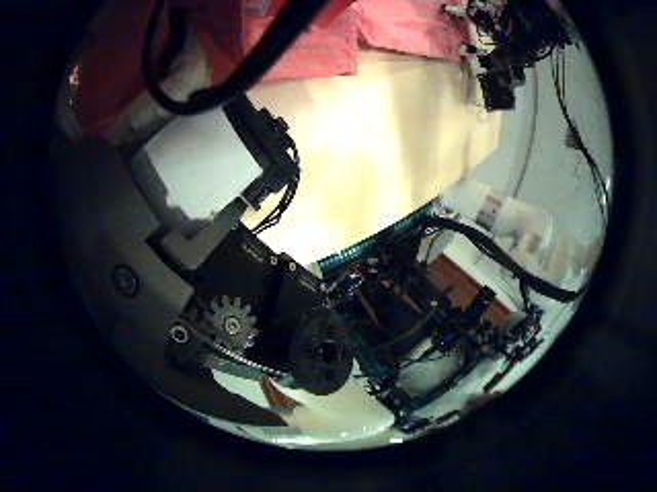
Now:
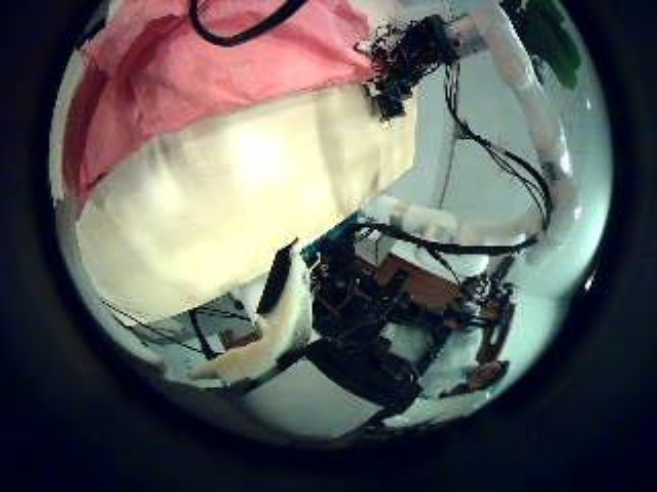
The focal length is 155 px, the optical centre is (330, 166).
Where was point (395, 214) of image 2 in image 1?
[485, 208]
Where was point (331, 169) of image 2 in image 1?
[420, 117]
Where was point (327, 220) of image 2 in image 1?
[401, 204]
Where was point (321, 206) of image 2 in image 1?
[398, 178]
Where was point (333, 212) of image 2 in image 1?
[412, 192]
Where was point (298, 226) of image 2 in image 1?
[357, 208]
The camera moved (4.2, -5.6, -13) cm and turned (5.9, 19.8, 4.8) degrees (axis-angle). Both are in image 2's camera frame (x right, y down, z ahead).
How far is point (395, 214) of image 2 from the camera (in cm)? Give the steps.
Same point in image 1: (485, 208)
Lens distortion: too large to triangulate
Estimated depth ≈ 45.8 cm
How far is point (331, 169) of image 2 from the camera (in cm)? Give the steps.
Same point in image 1: (420, 117)
Lens distortion: too large to triangulate
Estimated depth ≈ 34.2 cm
